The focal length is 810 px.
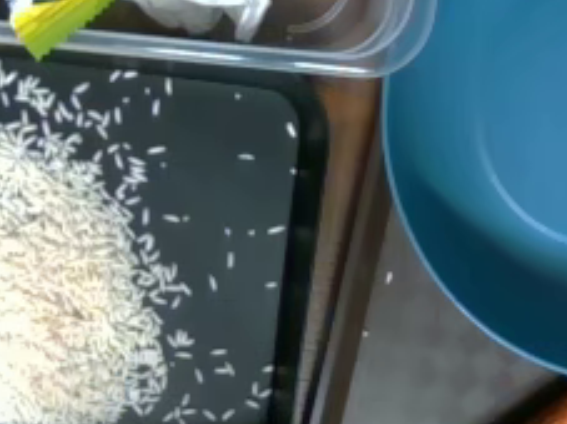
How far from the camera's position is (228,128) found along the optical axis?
328 mm

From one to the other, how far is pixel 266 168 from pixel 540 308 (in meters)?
0.124

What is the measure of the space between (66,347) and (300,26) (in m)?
0.163

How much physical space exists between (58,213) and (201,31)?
0.307 feet

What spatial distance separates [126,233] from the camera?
335mm

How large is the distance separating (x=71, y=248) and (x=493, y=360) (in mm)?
182

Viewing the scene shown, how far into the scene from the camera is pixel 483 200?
1.064 ft

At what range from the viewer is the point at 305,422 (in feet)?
1.126

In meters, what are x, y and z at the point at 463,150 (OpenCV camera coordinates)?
(0.072, -0.024, 0.321)

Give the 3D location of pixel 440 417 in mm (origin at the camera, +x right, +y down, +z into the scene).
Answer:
(68, 89, 345)

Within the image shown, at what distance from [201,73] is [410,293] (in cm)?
12.4

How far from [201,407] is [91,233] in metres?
0.087

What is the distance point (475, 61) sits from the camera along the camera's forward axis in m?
0.317

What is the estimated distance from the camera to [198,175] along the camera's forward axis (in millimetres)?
331

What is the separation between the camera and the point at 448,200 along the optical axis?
1.023 feet

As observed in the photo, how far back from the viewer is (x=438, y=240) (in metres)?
0.298

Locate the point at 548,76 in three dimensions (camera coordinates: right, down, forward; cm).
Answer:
(10.7, -5.5, 32.1)

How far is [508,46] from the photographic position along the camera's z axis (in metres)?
0.318
